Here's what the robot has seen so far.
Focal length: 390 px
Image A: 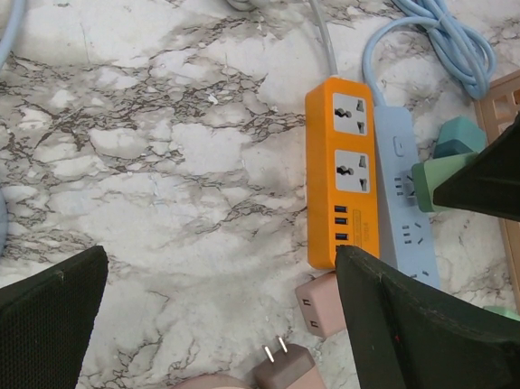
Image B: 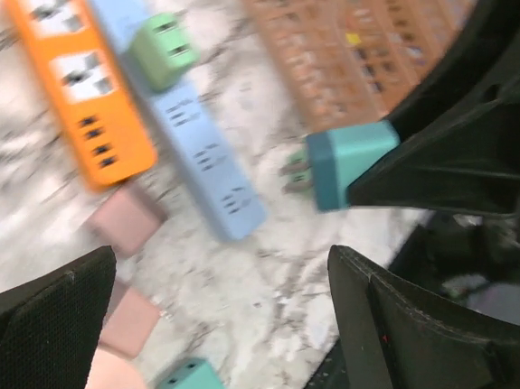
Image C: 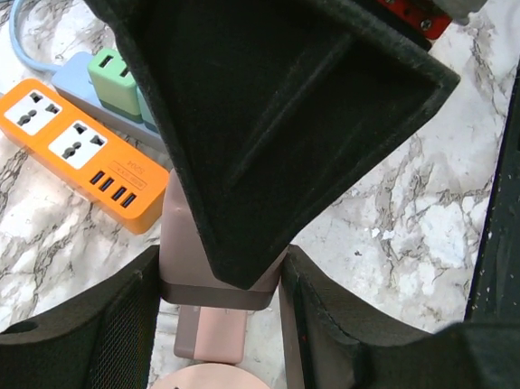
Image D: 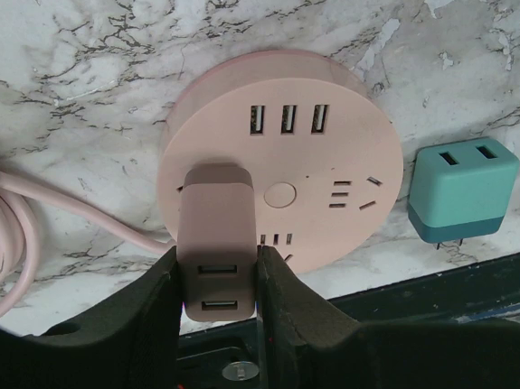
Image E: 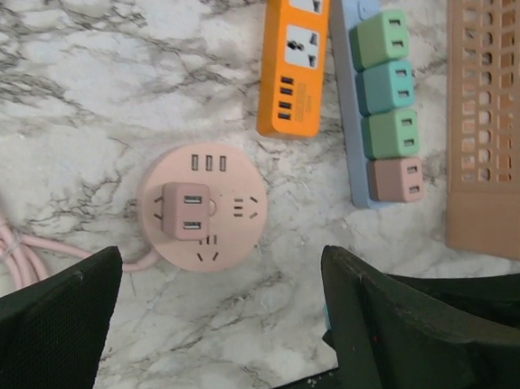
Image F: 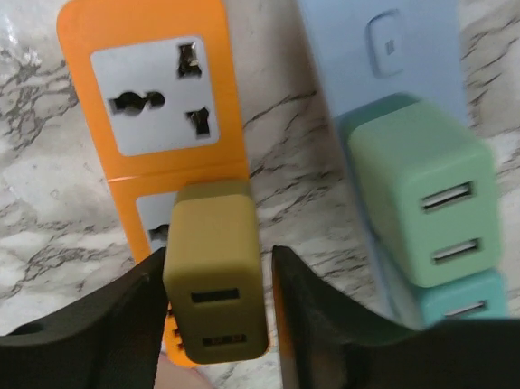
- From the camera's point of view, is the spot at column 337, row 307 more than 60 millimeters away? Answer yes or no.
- yes
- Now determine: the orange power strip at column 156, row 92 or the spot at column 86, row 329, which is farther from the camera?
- the orange power strip at column 156, row 92
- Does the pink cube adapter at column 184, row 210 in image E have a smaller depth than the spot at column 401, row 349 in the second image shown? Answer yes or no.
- no
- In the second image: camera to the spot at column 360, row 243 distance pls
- approx. 455 millimeters
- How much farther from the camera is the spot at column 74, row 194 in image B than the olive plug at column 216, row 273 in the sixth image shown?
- 178 millimeters
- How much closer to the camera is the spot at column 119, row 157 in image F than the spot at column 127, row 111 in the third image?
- 173 millimeters
